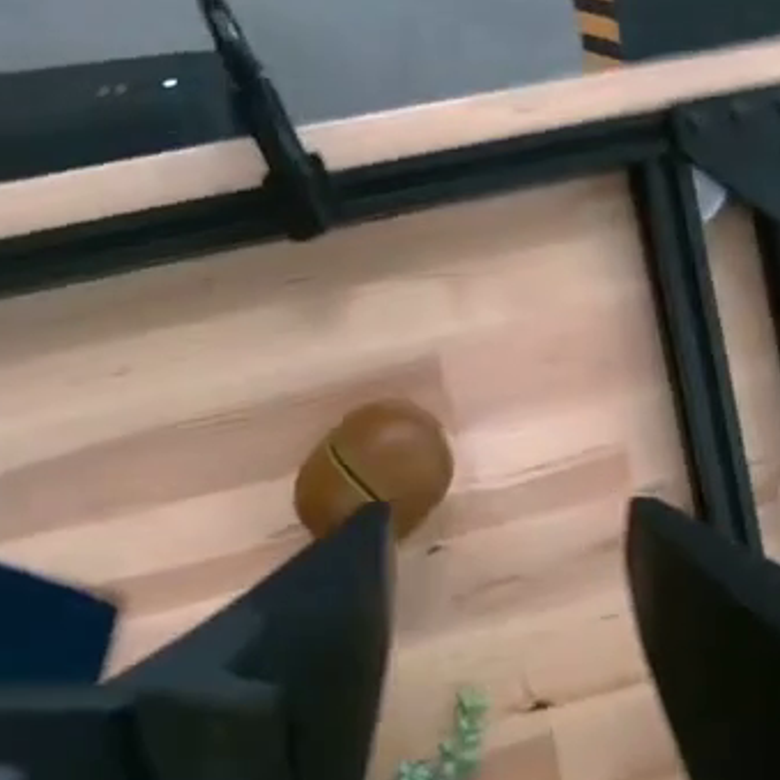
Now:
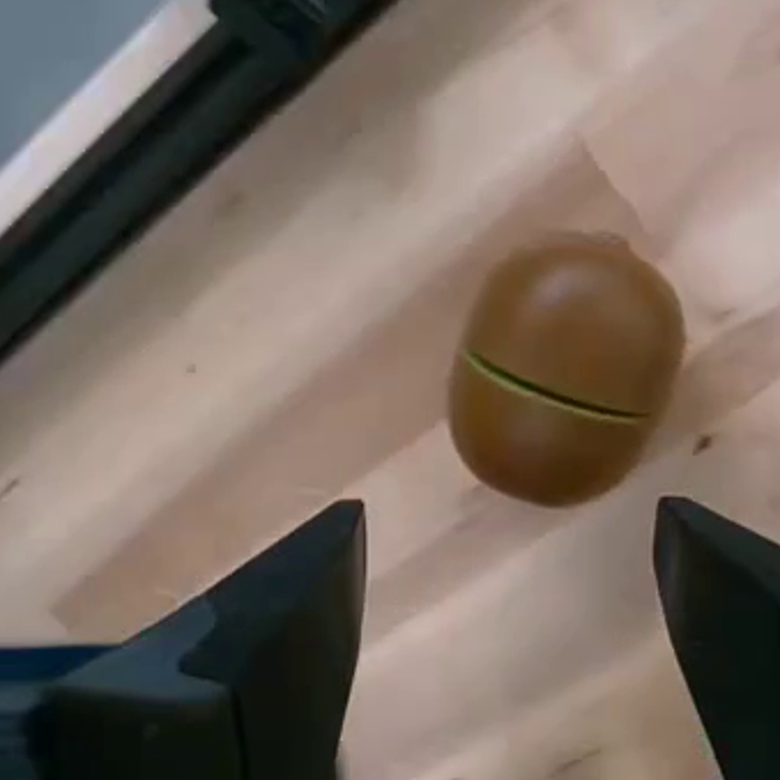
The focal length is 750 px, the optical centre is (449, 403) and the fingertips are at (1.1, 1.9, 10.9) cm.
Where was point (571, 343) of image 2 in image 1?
[393, 467]
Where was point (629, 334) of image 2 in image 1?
[425, 474]
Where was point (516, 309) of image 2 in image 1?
[370, 434]
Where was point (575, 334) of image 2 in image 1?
[398, 463]
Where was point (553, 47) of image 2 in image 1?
[444, 293]
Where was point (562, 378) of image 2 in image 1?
[380, 484]
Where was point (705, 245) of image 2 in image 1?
[478, 439]
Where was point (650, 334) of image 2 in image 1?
[436, 478]
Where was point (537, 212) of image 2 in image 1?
[394, 378]
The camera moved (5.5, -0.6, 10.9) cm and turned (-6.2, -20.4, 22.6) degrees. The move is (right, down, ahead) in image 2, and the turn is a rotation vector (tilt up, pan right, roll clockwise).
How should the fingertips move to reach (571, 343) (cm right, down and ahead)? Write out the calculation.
Same point in image 1: (393, 467)
Lens distortion: small
Corrected for the turn = (393, 467) rotated by (6.2, 20.4, -22.6) degrees = (673, 351)
Disparity in x = 673 - 571 = 102 px
Pixels from centre = 673 - 449 = 224 px
Depth = (focal length · move right - pixels from centre · move ahead) / disparity = (750 · 5.5 - 224 · 10.9) / 102 = (4125 - 2441.6) / 102 = 1683.4 / 102 = 16.5 cm
Right of the camera = (x - centre x) · depth / focal length = (571 - 449) · 16.5 / 750 = 2.7 cm
Down from the camera = (y - centre y) · depth / focal length = (343 - 403) · 16.5 / 750 = -1.3 cm
From the fingertips = (right, down, depth) - fingertips = (2.7, -1.3, 16.5) - (1.1, 1.9, 10.9) = (1.6, -3.2, 5.6) cm
Between the fingers? no
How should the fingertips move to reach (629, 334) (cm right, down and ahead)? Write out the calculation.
Same point in image 1: (425, 474)
Lens distortion: small
Corrected for the turn = (425, 474) rotated by (6.2, 20.4, -22.6) degrees = (709, 345)
Disparity in x = 709 - 629 = 80 px
Pixels from centre = 709 - 449 = 260 px
Depth = (focal length · move right - pixels from centre · move ahead) / disparity = (750 · 5.5 - 260 · 10.9) / 80 = (4125 - 2834) / 80 = 1291 / 80 = 16.1 cm
Right of the camera = (x - centre x) · depth / focal length = (629 - 449) · 16.1 / 750 = 3.9 cm
Down from the camera = (y - centre y) · depth / focal length = (334 - 403) · 16.1 / 750 = -1.5 cm
From the fingertips = (right, down, depth) - fingertips = (3.9, -1.5, 16.1) - (1.1, 1.9, 10.9) = (2.8, -3.4, 5.2) cm
Between the fingers? no
